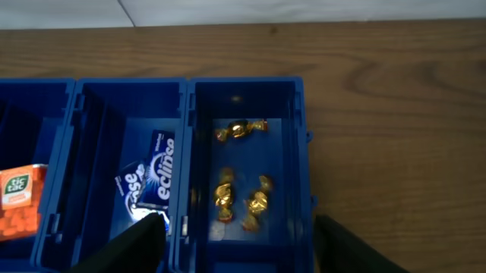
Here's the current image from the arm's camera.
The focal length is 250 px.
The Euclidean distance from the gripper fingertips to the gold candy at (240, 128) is 7 inches.
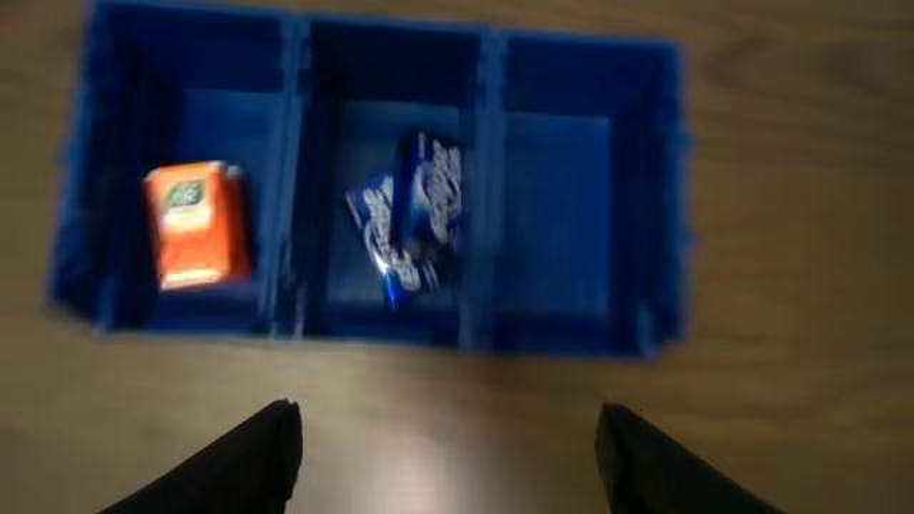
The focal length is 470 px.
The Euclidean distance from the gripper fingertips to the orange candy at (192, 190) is 9 inches.
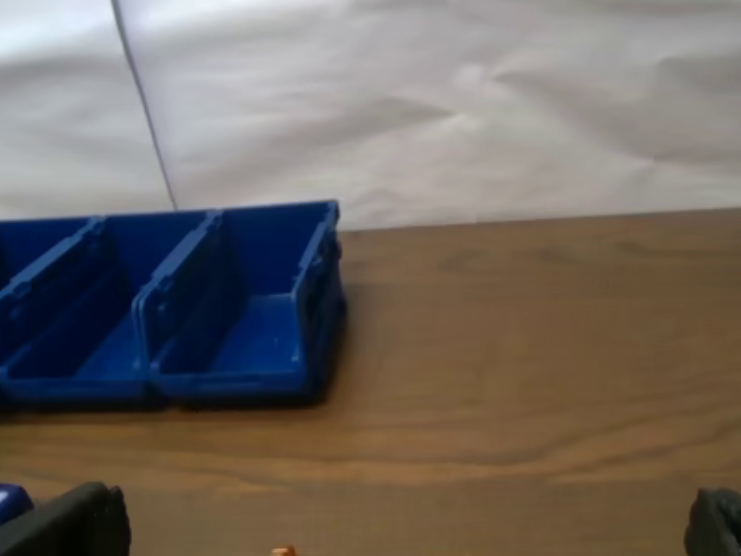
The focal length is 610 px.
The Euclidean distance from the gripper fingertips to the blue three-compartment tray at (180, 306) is 13 inches.
